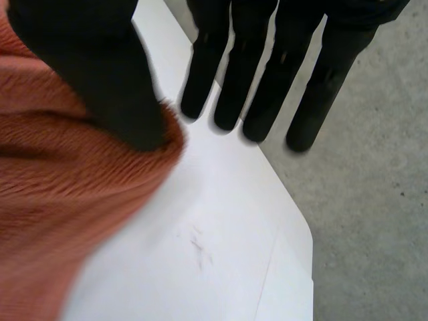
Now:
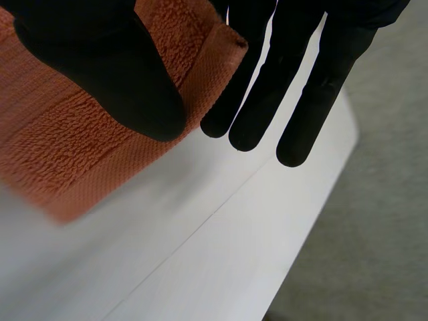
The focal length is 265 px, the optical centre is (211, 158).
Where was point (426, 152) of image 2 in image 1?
[376, 241]
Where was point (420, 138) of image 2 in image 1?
[367, 229]
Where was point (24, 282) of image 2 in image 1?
out of view
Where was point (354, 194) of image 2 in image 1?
[321, 290]
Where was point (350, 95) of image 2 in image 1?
[294, 195]
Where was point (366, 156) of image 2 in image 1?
[323, 251]
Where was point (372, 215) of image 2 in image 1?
[344, 308]
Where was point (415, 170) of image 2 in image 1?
[372, 259]
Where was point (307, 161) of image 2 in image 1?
[283, 309]
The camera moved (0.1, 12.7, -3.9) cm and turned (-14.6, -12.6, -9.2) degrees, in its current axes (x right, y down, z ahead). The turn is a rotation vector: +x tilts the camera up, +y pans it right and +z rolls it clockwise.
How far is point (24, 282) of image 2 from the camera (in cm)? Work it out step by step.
Match in image 1: out of view, so can't triangulate
Depth ≈ 14.8 cm
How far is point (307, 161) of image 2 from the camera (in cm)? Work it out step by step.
Match in image 1: (283, 309)
Lens distortion: small
Corrected for the turn = (283, 309) rotated by (14.6, 12.6, 9.2) degrees = (319, 250)
Parallax in y = 250 - 161 = 89 px
Pixels from centre = 250 - 158 = 92 px
Depth = (focal length * move down - pixels from centre * move ahead) / parallax = (265 * 12.7 - 92 * (-3.9)) / 89 = (3365.5 - (-358.8)) / 89 = 3724.3 / 89 = 41.8 cm
